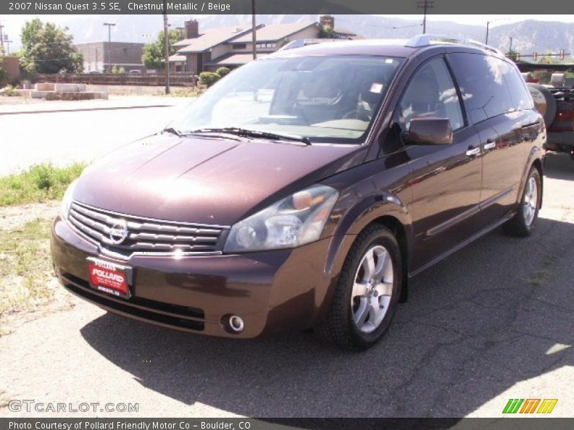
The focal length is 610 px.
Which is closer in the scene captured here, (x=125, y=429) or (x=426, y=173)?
(x=125, y=429)

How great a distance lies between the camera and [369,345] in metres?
3.72

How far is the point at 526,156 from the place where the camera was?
19.5 feet

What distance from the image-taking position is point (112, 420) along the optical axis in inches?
121

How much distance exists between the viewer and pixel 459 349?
3.82m

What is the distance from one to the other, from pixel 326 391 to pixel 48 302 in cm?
228

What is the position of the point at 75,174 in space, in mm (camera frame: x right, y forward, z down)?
(-2972, 8653, -576)

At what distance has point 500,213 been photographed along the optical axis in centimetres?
554

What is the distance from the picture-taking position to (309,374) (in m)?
3.49

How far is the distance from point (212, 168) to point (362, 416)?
1.60 meters

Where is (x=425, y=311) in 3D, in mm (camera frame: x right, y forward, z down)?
(998, 4420, 696)

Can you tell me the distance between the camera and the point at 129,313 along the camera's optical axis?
3.40 m

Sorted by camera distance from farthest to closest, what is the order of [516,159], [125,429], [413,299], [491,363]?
[516,159] > [413,299] > [491,363] > [125,429]

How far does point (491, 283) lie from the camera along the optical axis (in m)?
5.04

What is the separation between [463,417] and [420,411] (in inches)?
8.3

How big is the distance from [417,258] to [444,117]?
3.63 ft

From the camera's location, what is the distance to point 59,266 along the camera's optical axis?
12.2 feet

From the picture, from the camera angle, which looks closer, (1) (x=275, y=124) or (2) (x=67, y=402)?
(2) (x=67, y=402)

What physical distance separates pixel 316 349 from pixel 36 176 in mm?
5723

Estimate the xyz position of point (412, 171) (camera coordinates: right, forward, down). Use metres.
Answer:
(0.82, 4.03, -0.29)

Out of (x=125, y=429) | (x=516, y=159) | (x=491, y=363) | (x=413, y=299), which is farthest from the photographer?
(x=516, y=159)

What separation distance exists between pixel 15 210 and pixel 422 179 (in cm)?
492

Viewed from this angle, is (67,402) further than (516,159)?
No
